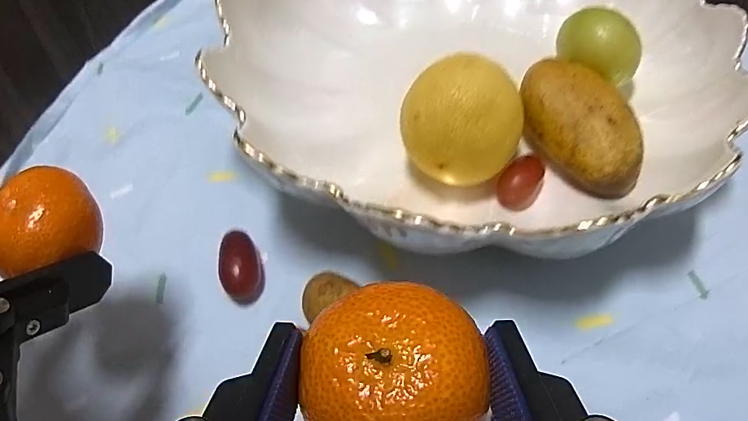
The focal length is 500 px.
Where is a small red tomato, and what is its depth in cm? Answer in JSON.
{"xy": [522, 176], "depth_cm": 21.9}
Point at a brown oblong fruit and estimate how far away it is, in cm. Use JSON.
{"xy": [581, 121], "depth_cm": 21.2}
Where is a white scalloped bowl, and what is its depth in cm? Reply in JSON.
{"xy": [351, 7], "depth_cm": 30.5}
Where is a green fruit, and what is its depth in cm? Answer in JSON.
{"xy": [595, 37], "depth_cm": 23.4}
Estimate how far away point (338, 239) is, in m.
0.23
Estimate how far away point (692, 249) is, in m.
0.21
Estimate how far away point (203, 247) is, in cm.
23.0
